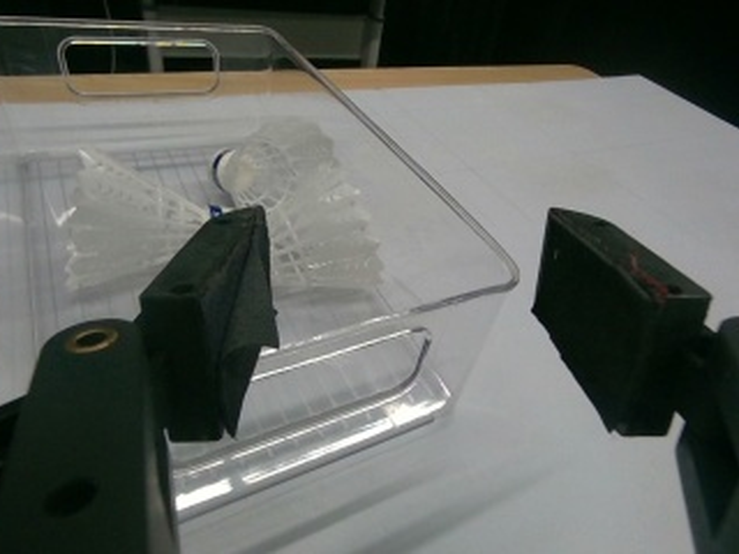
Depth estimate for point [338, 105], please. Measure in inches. approximately 10.2 inches
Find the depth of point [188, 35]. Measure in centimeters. approximately 30.1 centimeters
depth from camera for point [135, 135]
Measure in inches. approximately 13.6 inches
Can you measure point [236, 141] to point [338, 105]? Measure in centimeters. approximately 12.8 centimeters
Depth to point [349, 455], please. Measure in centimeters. approximately 19.2 centimeters
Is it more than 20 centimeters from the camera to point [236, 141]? yes
